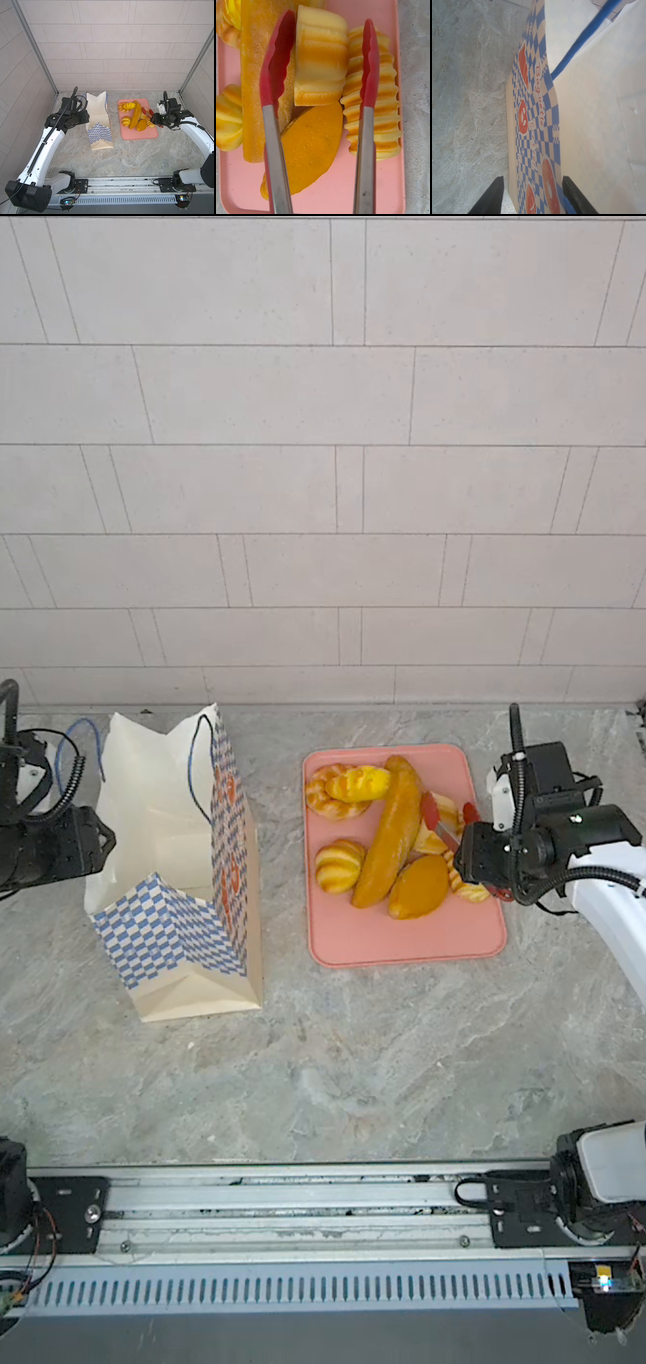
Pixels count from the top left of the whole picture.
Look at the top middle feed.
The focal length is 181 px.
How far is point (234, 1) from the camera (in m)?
0.202
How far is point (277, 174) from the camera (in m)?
0.094
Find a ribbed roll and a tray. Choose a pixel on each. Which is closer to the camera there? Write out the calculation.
Ribbed roll: pixel (321, 58), depth ~ 14.9 cm
Tray: pixel (327, 203), depth ~ 24.5 cm
Comparison: 14.9 < 24.5
Closer: ribbed roll
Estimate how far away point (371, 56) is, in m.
0.112
